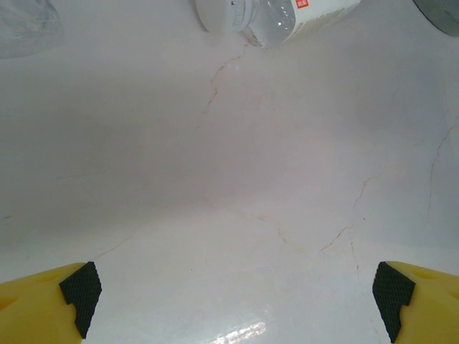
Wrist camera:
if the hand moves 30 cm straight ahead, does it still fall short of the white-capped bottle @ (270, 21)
No

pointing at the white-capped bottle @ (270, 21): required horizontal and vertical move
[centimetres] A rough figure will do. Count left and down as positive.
(-2, -8)

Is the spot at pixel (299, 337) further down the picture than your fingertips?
Yes

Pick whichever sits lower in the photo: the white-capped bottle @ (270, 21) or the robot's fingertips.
The robot's fingertips

